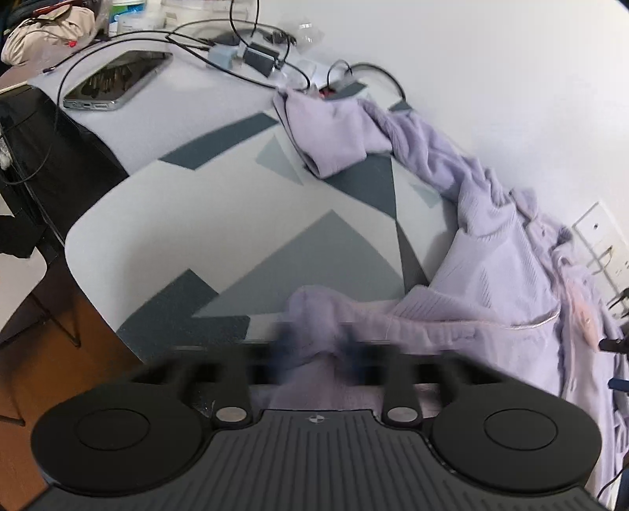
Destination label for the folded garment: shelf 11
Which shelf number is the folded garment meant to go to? The folded garment is meant to go to shelf 11.
Give the 3D distance separating the grey-and-white geometric table cover near <220, 220> and the spot at <192, 44>. 46.6 cm
What's the camera depth reading for the grey-and-white geometric table cover near <220, 220>? 24.0 cm
From the camera's point of view, is the spot at <135, 137> or the spot at <345, 80> farther away? the spot at <345, 80>
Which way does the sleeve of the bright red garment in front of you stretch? The garment is pale lavender, not red, and its sleeve stretches up toward the top of the view, near the cables.
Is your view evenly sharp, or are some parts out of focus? Blurry around the gripper
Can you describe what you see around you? A pale lavender garment lies crumpled on a surface with a grey, white and dark teal geometric pattern, next to a white wall. A phone and a tangle of black cables sit toward the back, and a wall socket is on the right. Black gripper parts fill the bottom of the view, and a brown floor shows at the lower left.
